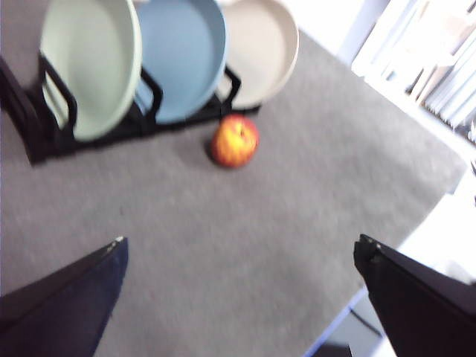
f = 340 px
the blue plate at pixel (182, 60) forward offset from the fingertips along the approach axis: 0.43 m
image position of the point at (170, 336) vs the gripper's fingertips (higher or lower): lower
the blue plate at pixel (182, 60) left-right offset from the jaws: left by 0.09 m
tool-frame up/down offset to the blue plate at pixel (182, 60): up by 0.06 m
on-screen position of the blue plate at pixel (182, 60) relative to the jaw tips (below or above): above
